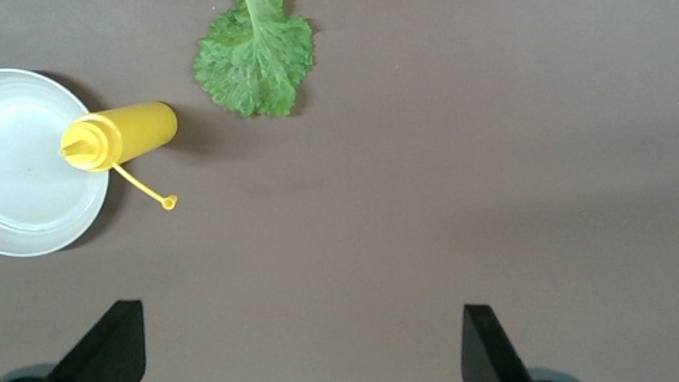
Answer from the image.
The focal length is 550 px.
Keeping the leaf visible while masking the yellow squeeze bottle at pixel (101, 141), from which side of the image should a card slide in: right or left?
(1) right
(2) left
Answer:
2
Reading this photo right to left, which comes first, the yellow squeeze bottle at pixel (101, 141) or the leaf?
(1) the yellow squeeze bottle
(2) the leaf
Answer:
2
Working up from the photo's lower edge, would the yellow squeeze bottle at pixel (101, 141) be met later than the leaf?
(1) yes
(2) no
Answer:
2
